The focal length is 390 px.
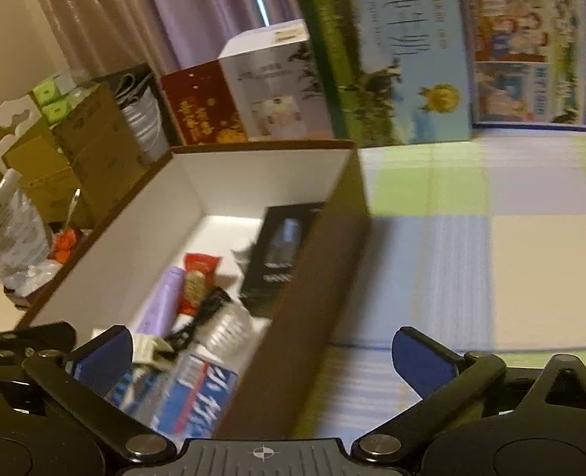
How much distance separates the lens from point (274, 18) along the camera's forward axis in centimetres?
126.8

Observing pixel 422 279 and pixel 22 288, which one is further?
pixel 22 288

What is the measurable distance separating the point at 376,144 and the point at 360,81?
0.102 meters

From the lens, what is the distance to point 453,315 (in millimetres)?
345

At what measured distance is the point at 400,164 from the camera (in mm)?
529

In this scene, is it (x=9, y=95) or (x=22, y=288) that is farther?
(x=9, y=95)

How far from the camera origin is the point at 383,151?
562 mm

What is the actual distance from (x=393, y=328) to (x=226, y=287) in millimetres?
192

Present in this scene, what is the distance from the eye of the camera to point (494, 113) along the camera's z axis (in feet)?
1.694

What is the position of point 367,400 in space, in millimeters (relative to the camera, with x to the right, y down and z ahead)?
(64, 134, 309)

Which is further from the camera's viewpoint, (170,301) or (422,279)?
(170,301)

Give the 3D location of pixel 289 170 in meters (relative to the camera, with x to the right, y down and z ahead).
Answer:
(-0.004, -0.074, 0.437)

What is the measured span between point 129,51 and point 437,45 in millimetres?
1531

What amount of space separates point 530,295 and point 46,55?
208.0cm

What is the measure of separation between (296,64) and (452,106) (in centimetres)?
22.0

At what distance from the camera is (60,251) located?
99.7cm

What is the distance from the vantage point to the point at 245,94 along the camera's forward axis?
0.550 m

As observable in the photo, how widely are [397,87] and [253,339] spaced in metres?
0.368

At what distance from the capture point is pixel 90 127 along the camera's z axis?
113.4 cm

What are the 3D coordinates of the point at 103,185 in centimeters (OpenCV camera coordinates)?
(-61.0, -17.0, 117.6)

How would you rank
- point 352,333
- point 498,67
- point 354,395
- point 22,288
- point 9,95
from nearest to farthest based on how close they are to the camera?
1. point 354,395
2. point 352,333
3. point 498,67
4. point 22,288
5. point 9,95

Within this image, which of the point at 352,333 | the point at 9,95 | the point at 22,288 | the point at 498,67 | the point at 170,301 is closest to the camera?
the point at 352,333

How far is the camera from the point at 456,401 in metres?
0.071
